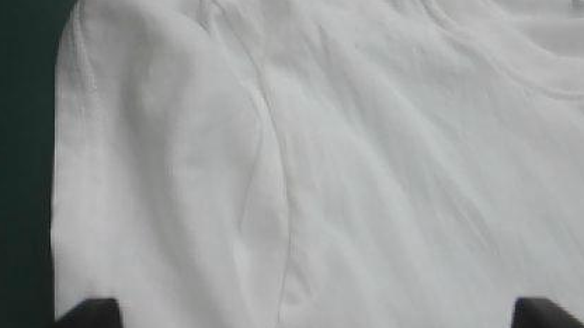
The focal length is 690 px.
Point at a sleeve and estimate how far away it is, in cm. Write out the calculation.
Position in the image: (170, 205)
Endpoints: (54, 209), (287, 216)
Span in the image = sqrt((287 - 54)**2 + (216 - 209)**2) = 233 px
Physical span ~ 9.0 cm
Depth = focal length * physical span / span in the image = 690 * 9.0 / 233 = 26.7 cm
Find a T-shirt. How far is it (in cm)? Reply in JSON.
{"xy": [410, 128], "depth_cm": 31.2}
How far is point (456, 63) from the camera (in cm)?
32.8
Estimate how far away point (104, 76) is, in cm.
29.6
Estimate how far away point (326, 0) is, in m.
0.324
